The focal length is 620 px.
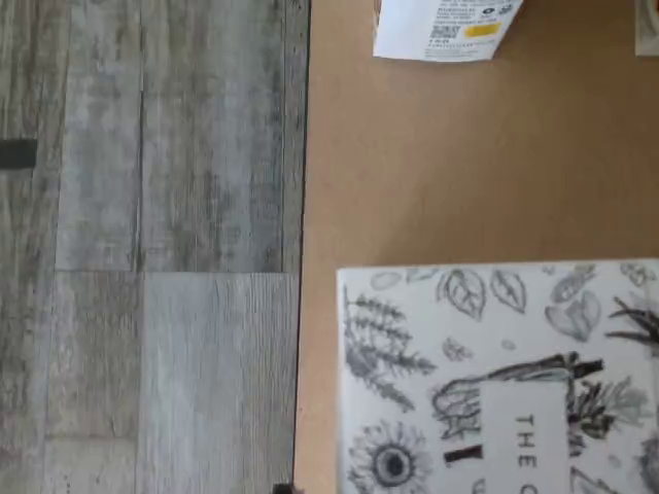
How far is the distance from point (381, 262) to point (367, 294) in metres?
0.18

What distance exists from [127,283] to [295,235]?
0.340ft

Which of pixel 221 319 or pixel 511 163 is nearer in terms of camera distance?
pixel 511 163

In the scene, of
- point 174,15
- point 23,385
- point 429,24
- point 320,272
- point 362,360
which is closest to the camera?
point 362,360

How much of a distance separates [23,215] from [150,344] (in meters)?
0.11

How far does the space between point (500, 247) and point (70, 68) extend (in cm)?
28.2

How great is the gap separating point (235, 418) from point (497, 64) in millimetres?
240

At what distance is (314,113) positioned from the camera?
30.5cm

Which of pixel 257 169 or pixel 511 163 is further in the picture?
pixel 257 169

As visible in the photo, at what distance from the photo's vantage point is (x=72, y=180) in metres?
0.38

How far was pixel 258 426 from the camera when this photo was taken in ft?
1.19

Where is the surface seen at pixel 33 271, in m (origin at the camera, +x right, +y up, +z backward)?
(-0.181, -0.008, -0.372)

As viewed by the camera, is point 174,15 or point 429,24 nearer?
point 429,24

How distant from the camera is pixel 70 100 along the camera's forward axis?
383mm

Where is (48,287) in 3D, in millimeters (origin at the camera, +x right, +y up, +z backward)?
(-171, -17, -370)

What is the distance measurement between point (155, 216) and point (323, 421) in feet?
0.55

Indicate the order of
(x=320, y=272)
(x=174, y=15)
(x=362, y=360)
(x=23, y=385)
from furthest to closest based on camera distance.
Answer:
(x=174, y=15)
(x=23, y=385)
(x=320, y=272)
(x=362, y=360)

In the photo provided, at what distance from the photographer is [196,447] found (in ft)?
1.18

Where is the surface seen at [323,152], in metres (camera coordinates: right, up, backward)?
(-0.007, 0.052, -0.303)

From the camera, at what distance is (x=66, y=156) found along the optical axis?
0.38 metres

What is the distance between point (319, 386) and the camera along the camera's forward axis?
0.29 metres

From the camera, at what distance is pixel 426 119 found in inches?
11.92

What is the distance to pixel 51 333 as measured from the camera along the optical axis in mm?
368
